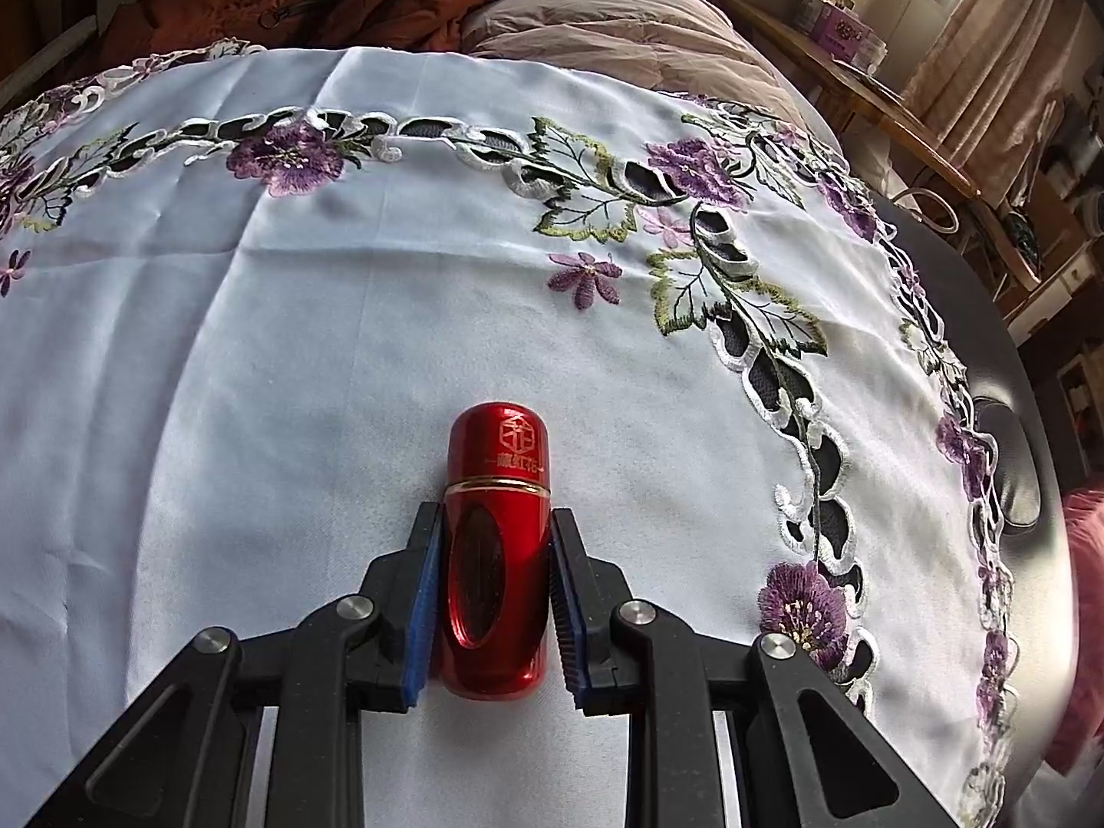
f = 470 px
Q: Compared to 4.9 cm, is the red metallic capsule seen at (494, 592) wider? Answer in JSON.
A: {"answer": false}
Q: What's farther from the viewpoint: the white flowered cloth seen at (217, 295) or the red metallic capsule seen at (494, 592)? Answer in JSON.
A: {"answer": "white flowered cloth"}
